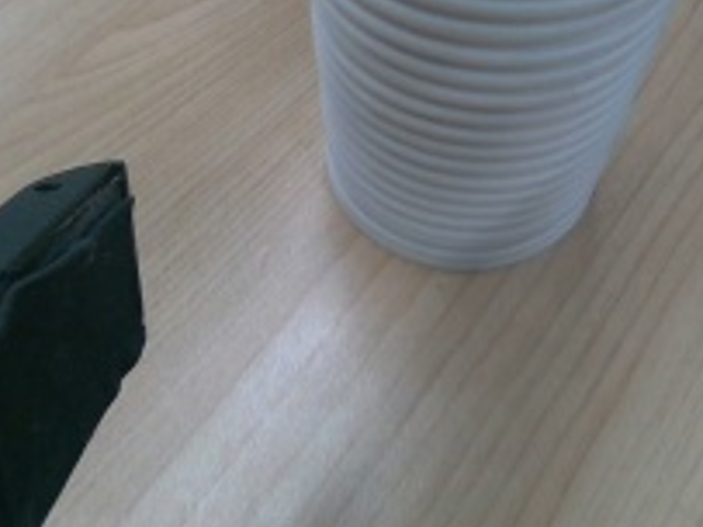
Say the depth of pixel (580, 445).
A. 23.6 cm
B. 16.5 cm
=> B.
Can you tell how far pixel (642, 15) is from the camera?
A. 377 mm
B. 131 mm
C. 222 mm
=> B.
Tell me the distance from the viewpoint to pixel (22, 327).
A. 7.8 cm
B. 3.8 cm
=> A.
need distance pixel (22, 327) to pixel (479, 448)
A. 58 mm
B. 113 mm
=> B.
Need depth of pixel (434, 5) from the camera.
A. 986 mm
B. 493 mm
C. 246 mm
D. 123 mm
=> D.
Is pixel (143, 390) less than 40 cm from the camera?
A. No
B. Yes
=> B.
